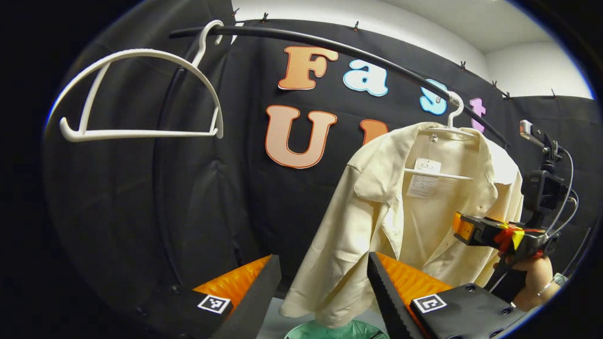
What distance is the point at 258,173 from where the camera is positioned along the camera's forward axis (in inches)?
35.92

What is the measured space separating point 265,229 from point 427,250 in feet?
2.68

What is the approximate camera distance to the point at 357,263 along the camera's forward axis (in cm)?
31.0

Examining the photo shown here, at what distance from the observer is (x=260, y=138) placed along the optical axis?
888 millimetres

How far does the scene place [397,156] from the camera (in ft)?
0.98

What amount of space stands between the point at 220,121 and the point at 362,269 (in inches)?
17.53

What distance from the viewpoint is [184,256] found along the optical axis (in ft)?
2.08

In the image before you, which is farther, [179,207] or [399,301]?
[179,207]

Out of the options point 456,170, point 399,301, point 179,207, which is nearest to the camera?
point 399,301

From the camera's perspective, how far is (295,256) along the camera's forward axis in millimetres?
935

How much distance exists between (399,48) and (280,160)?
996 millimetres

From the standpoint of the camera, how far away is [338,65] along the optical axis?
798 mm

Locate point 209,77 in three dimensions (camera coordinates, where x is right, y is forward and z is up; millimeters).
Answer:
(-470, 745, 509)

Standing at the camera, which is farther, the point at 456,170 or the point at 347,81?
the point at 347,81

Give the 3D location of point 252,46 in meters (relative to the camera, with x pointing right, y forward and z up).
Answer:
(-0.306, 0.830, 0.786)

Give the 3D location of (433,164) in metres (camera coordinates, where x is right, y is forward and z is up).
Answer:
(0.246, 0.291, 0.012)

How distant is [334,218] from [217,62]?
3.272 feet

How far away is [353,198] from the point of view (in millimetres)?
321

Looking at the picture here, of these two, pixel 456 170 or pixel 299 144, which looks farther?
pixel 299 144

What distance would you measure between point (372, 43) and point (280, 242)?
4.440ft

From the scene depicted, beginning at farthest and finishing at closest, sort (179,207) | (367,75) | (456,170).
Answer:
(367,75)
(179,207)
(456,170)

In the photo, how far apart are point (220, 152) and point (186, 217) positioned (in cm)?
39.4

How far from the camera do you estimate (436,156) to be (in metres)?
0.29
